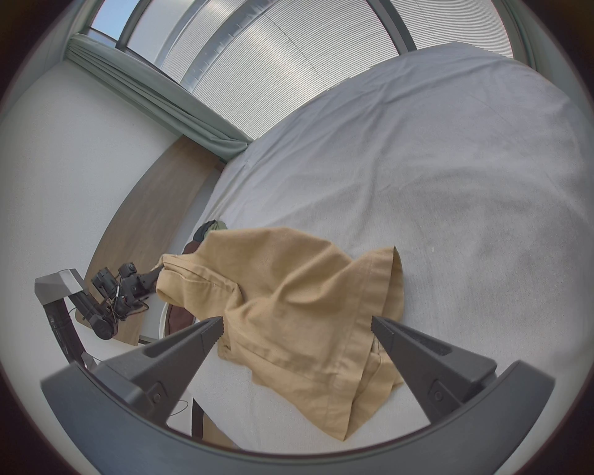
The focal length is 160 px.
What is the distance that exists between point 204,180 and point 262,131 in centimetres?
59.9

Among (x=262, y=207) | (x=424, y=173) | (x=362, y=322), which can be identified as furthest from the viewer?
(x=262, y=207)

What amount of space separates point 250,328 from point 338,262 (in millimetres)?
107

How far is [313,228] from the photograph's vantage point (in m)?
0.269

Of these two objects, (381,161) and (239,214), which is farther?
(239,214)

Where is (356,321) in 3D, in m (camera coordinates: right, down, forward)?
(0.050, 0.069, 0.119)

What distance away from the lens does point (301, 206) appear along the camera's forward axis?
1.042 ft

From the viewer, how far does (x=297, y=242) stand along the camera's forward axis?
175 mm

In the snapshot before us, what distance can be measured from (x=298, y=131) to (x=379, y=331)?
0.689 m

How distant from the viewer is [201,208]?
106.5cm

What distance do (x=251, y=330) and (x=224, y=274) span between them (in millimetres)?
136

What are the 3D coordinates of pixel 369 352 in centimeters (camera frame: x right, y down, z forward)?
(5.9, 9.3, 10.6)

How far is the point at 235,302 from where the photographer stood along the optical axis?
0.658 ft

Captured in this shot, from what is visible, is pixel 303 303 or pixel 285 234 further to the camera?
pixel 285 234

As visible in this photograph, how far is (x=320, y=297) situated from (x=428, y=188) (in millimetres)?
195

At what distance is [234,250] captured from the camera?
225mm

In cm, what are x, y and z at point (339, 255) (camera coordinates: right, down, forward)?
(4.2, 1.7, 15.0)

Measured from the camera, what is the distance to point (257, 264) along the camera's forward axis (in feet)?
0.657

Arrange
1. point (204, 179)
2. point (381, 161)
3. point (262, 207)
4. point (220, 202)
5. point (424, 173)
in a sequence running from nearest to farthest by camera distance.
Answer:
point (424, 173), point (381, 161), point (262, 207), point (220, 202), point (204, 179)

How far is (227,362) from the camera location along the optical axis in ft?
0.815

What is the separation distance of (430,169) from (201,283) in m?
0.397

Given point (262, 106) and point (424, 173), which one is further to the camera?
point (262, 106)

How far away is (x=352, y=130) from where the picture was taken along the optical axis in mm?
340
